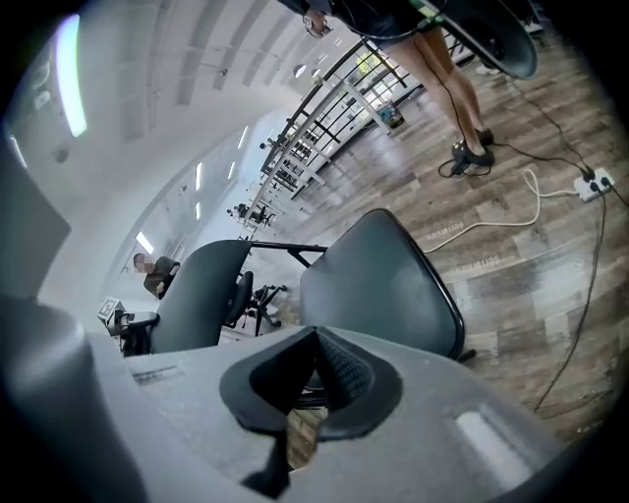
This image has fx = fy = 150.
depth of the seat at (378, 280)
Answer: ~27.6 centimetres.
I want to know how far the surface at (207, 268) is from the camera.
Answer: ~37.4 centimetres.
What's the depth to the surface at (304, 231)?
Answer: ~187.5 centimetres.
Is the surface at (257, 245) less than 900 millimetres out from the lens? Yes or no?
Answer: Yes.
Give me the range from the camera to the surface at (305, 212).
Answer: ~220.0 centimetres.
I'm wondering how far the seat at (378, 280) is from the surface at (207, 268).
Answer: ~45.1 centimetres.
